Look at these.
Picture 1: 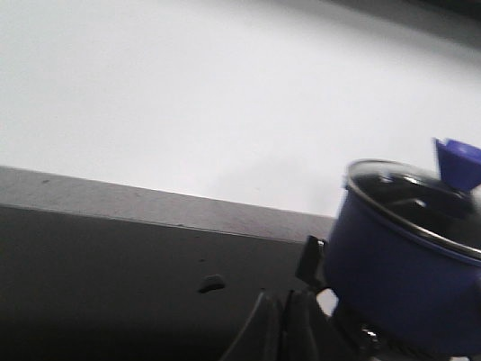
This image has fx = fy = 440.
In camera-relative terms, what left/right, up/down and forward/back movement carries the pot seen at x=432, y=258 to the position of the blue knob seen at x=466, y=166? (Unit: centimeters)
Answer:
right 3, up 6, forward 3
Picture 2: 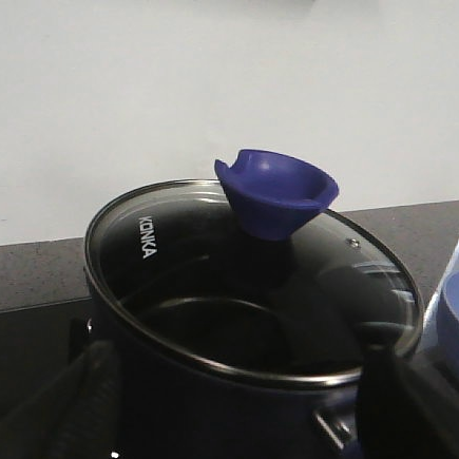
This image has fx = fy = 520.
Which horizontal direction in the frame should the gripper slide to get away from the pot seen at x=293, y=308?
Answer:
left
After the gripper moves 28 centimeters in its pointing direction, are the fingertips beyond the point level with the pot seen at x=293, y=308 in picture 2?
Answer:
yes
